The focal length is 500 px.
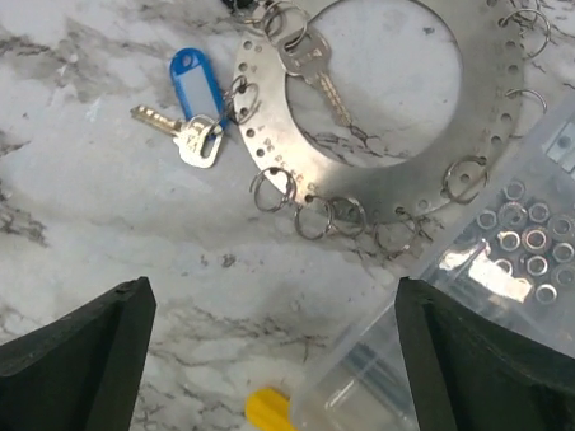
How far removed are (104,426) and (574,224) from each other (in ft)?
0.607

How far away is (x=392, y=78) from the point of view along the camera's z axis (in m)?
0.247

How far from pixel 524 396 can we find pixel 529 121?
20.2 cm

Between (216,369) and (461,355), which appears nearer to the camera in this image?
(461,355)

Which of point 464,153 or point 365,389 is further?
point 464,153

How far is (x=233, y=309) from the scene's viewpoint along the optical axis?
259 millimetres

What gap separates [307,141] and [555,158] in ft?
0.369

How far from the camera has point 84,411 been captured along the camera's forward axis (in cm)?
10.1

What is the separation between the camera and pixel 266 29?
25.6 centimetres

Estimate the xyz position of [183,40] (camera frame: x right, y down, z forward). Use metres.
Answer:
(-0.054, -0.092, 0.263)

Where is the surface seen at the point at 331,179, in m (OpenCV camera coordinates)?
(0.022, -0.018, 0.251)

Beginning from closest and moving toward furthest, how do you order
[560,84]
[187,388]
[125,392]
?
[125,392], [560,84], [187,388]

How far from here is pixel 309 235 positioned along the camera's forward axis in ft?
0.830

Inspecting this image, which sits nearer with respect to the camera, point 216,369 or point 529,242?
point 529,242

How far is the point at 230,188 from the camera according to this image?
0.851 feet

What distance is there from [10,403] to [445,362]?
7.9 cm

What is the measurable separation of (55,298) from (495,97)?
0.253 m

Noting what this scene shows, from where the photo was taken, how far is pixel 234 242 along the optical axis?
25.9 centimetres

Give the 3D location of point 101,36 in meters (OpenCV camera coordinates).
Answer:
(-0.100, -0.097, 0.270)

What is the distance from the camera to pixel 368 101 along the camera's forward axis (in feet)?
0.817

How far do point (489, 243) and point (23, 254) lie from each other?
0.794 feet

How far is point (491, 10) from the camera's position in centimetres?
23.9

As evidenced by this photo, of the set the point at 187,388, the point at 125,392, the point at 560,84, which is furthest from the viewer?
the point at 187,388
